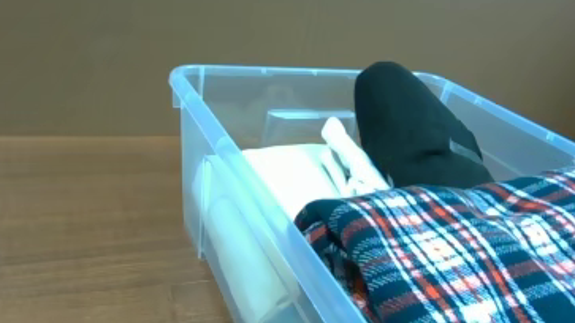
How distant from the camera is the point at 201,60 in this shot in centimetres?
59.5

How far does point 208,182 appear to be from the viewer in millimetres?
353

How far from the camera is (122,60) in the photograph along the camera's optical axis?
0.56 meters

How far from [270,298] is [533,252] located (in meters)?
0.13

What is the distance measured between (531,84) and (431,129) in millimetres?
464

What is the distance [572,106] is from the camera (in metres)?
0.84

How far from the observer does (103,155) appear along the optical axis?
0.55m

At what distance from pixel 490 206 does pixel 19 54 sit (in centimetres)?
47.7

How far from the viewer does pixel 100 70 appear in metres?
0.56

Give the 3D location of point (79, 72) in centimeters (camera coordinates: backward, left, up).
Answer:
(-55.2, 22.9, 9.8)

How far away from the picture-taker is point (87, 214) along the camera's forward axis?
44.2 cm

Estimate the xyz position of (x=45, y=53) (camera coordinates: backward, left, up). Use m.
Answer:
(-0.531, 0.258, 0.115)

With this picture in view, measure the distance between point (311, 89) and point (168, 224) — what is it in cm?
17.8

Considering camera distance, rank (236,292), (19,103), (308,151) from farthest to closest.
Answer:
(19,103) → (308,151) → (236,292)

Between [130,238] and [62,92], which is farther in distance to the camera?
[62,92]

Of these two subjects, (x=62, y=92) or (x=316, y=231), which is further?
(x=62, y=92)

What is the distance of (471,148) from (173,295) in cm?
25.4

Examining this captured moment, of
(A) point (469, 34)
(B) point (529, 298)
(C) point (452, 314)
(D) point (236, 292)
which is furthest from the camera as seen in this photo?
(A) point (469, 34)

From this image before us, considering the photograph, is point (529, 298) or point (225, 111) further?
point (225, 111)

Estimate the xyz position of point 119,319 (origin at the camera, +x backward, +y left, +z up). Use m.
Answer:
(-0.336, 0.114, -0.107)

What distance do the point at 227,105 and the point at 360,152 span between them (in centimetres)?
12.2

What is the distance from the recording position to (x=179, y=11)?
0.56 m

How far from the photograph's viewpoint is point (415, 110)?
41.7 centimetres
